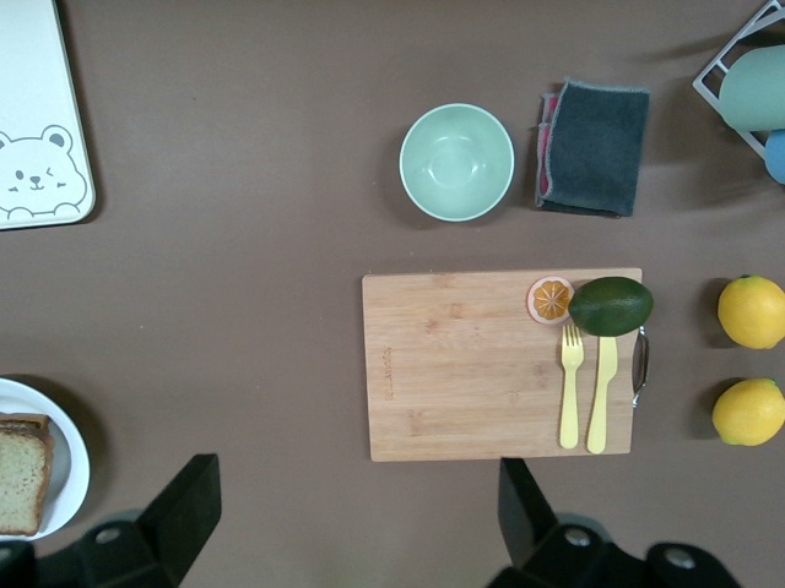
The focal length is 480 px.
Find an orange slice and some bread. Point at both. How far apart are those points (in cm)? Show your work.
Orange slice: pixel (548, 297), depth ≈ 55.7 cm
Bread: pixel (26, 440), depth ≈ 56.7 cm
Gap in the image plane ≈ 64.9 cm
Depth gap = 56.7 - 55.7 = 1.0 cm
Total distance = √(gap in the image plane² + depth gap²) = √(64.9² + 1.0²) = 64.9 cm
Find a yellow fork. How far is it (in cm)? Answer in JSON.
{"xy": [570, 336], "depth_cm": 56.3}
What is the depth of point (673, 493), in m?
0.619
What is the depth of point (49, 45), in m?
0.528
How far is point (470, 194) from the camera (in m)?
0.535
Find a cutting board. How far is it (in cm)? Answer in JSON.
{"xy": [464, 374], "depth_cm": 58.1}
